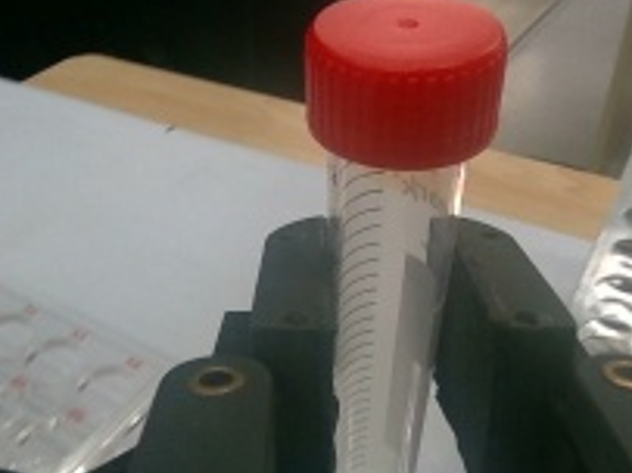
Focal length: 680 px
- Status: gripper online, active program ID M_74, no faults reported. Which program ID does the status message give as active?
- M_74
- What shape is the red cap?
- The red cap is a short cylinder with ridged sides.
- How far into the scene is the surface at (x=247, y=42), counting from the camera? Roughly is fine.
- Approx. 147 centimeters
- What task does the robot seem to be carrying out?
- Gripping a capped tube
- Tell me the distance from the viewpoint to the surface at (x=82, y=269). Roughly is fine.
- Approx. 36 centimeters
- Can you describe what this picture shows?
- A dark gripper holds a clear, graduated tube with a red screw cap above a pale work surface, with a clear plastic plate with round wells off to the left.
- I'm trying to figure out if the surface at (x=94, y=399) or the red-capped conical tube at pixel (x=396, y=222) is closer to the camera. Which?
- The red-capped conical tube at pixel (x=396, y=222)
